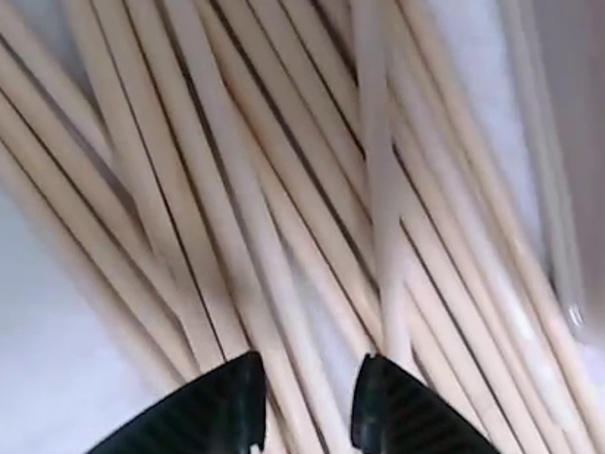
please estimate depth for pixel column 310, row 406
[inches]
=> 6.0 inches
Pick the nearer of pixel column 429, row 403 and pixel column 156, row 184.
=> pixel column 429, row 403
Estimate the distance between the camera and pixel column 168, row 254. [inches]
=> 5.6 inches
How far apart, point to point, are pixel column 429, row 403 and pixel column 310, row 406, in inches?
=> 1.9 inches
